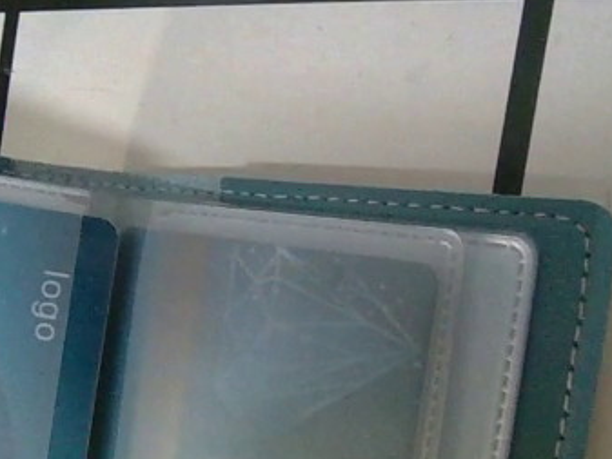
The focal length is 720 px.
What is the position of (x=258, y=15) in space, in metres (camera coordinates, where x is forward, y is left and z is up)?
(0.122, 0.008, 0.035)

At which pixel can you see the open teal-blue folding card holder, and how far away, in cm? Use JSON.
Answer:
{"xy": [563, 341], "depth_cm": 9.2}

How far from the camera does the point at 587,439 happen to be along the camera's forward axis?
9.5 cm

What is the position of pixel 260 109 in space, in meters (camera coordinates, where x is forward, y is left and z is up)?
(0.120, 0.008, 0.019)

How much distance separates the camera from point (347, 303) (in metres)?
0.102

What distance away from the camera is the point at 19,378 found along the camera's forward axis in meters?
0.109

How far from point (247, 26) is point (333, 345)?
56 millimetres

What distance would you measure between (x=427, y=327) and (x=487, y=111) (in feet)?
0.105

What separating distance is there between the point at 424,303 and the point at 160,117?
5.9 cm

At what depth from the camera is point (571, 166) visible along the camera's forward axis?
10.0cm

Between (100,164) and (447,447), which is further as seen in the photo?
(100,164)

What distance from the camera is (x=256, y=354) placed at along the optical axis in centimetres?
10.6

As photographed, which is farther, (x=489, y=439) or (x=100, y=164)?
(x=100, y=164)

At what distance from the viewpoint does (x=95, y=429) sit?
0.365 ft

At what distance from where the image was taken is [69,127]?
0.442 feet

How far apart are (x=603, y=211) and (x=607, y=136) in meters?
0.012

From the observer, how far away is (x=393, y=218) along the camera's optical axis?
0.332 feet
